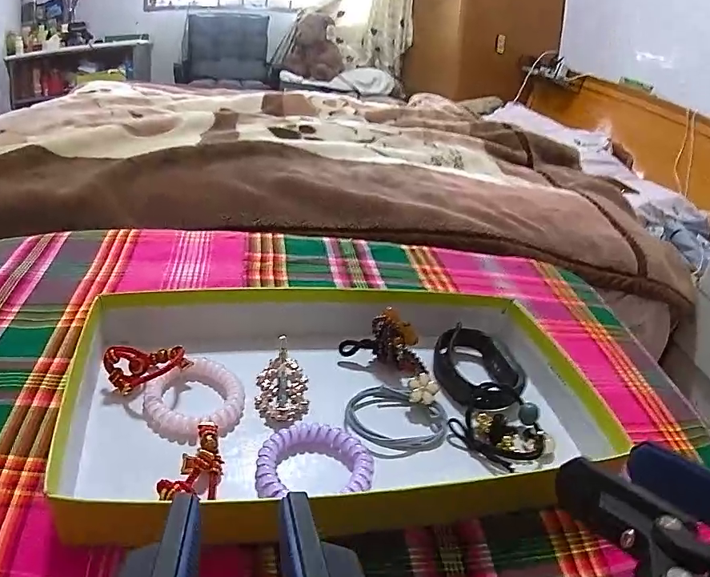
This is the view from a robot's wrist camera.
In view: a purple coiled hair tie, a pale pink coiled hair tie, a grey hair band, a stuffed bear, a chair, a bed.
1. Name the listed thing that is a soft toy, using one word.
Bear
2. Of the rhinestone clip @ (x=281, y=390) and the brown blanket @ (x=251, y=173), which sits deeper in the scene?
the brown blanket
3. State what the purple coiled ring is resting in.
The purple coiled ring is resting in a shallow box with a yellow-green rim.
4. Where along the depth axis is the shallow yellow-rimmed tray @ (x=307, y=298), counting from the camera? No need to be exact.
0.30 metres
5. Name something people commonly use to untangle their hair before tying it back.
A comb or brush
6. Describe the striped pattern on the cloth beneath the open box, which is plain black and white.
The cloth isn't black and white; it is a bright plaid with pink, green, red and yellow.
